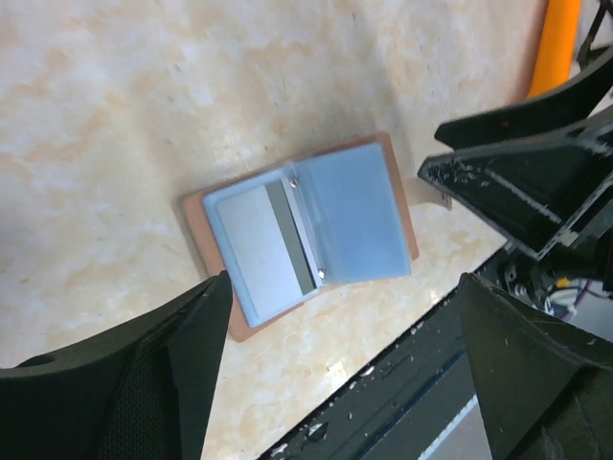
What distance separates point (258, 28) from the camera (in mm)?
282

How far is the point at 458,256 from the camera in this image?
39.8 cm

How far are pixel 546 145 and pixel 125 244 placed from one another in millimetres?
236

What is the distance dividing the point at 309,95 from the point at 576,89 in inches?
6.89

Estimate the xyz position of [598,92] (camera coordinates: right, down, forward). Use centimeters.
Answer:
(17.4, -8.2, 23.0)

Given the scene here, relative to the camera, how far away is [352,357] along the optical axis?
0.34 metres

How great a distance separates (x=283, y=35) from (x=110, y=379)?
27.0cm

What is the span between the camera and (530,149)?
19.4 centimetres

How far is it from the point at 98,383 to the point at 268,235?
8.61 inches

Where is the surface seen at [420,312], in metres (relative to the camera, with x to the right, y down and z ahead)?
(0.107, 0.078, 0.379)

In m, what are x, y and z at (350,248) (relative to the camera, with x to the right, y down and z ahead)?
(0.033, 0.014, 0.304)

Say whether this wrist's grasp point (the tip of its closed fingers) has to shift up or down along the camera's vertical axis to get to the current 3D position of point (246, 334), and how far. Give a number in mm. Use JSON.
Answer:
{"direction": "down", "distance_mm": 54}

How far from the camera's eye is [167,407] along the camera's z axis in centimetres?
9.8

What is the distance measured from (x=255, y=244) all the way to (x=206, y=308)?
0.537ft

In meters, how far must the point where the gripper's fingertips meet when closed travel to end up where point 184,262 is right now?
0.15

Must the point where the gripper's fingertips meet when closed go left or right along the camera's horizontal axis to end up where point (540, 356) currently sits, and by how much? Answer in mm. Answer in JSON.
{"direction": "right", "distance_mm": 35}

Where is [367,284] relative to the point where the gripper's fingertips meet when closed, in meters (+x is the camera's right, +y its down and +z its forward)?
(0.038, 0.026, 0.197)

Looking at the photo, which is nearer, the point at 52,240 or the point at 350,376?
the point at 52,240

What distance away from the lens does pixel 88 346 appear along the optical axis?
8.9cm

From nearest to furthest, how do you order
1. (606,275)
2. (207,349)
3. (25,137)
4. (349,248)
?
(207,349) < (25,137) < (349,248) < (606,275)

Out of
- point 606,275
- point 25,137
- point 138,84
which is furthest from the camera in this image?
point 606,275

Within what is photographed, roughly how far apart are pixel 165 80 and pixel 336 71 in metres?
0.13

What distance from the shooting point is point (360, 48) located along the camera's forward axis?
323 mm

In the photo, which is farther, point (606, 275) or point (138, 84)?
point (606, 275)

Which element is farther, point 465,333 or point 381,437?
point 381,437

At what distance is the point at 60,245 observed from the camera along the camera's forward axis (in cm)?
23.8

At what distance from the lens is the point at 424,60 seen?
14.05 inches
